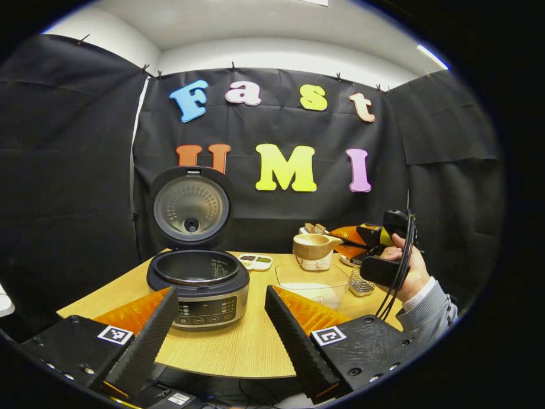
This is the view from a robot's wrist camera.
Query: How far is it from the rice cooker at (197, 283) over to the surface at (357, 128) in cm? Tell me briefly.
Result: My estimate is 126.4 cm.
Query: I want to know how far the surface at (255, 251) is from the camera. Give it in cm. Tell me briefly.
Result: 98.7 cm from the camera.
Query: Distance from the small divided dish at (256, 262) to the surface at (237, 345) in cm? Tell me briefly.
Result: Straight line: 46.2 cm.
Query: I want to know how far the rice cooker at (197, 283) is from the camera. Give it in cm. Tell me briefly.
Result: Estimated at 29.9 cm.
Query: What's the camera's distance to the small divided dish at (256, 262) in cm? Tell me briefly.
Result: The depth is 72.5 cm.
Query: From where this photo was taken, how far away is the surface at (237, 345) in cm? Tell me briefly.
Result: I'd say 26.6 cm.
Query: depth from camera for the surface at (69, 227)
Give it in cm. Tell me briefly.
Result: About 46.4 cm from the camera.
